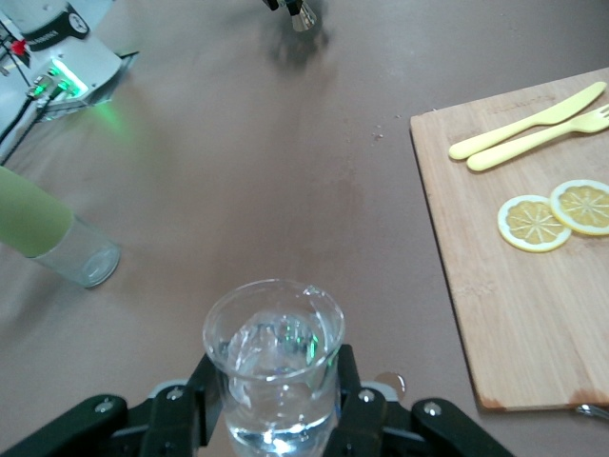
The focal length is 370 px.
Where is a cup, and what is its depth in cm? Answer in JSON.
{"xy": [273, 333], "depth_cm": 16.5}
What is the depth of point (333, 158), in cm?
47.8
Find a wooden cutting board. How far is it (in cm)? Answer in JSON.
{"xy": [531, 311], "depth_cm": 28.8}
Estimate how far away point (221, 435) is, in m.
0.328
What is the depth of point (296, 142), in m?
0.519
